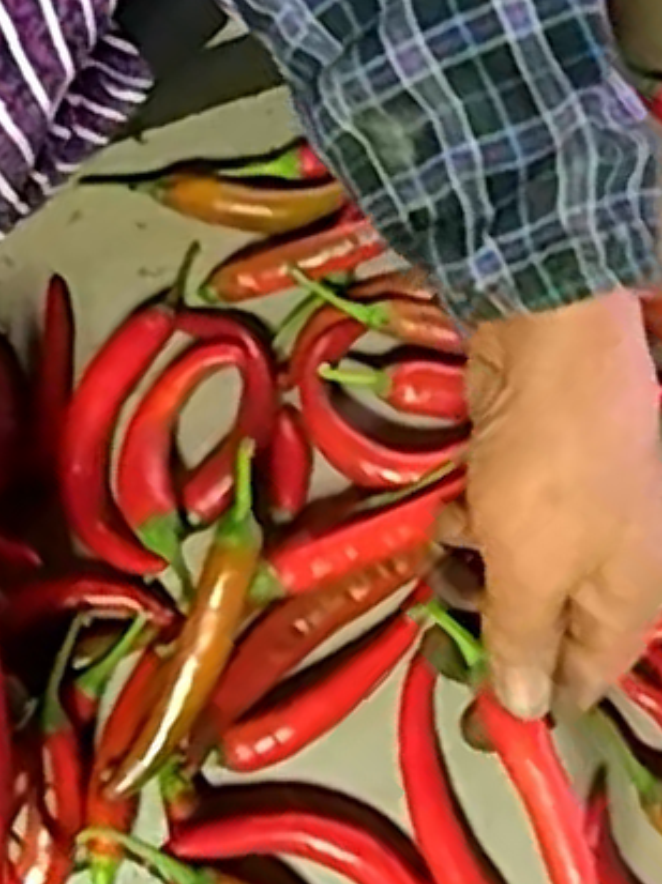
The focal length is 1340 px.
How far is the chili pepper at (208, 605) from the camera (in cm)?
43.4
